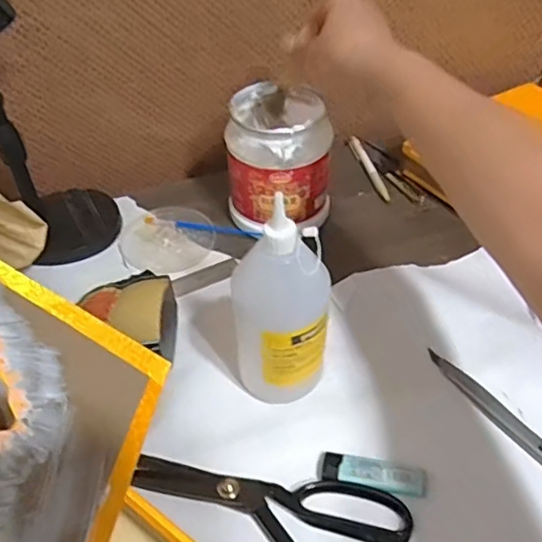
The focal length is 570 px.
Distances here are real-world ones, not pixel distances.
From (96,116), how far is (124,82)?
0.178ft

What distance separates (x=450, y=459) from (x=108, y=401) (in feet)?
0.97

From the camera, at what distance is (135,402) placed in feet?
0.92

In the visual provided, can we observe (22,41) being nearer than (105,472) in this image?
No

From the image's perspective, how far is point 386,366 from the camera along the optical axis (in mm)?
508

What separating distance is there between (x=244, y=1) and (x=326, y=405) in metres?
0.46

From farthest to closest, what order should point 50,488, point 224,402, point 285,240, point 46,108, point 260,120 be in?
point 46,108, point 260,120, point 224,402, point 285,240, point 50,488

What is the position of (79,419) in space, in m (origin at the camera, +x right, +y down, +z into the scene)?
(-0.086, 0.067, 0.257)

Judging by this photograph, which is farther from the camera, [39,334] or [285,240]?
[285,240]

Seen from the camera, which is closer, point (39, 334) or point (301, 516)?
point (39, 334)

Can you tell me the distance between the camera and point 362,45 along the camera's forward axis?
44.1 centimetres

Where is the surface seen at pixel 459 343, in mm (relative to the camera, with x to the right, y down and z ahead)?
(174, 67, 524)

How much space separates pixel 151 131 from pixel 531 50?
1.709 ft

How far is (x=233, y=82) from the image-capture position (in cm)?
70.5

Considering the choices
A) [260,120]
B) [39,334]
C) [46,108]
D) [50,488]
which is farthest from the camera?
[46,108]

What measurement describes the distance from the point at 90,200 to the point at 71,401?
18.00 inches

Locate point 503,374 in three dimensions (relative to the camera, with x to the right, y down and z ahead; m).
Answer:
(0.202, 0.090, 0.494)

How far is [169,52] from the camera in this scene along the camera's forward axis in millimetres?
665

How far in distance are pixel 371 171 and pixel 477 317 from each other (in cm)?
26.0

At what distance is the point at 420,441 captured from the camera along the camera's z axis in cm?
46.1

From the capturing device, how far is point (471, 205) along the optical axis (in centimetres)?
37.5

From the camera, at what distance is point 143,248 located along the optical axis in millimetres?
634

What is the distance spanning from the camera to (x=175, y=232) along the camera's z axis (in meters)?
0.65
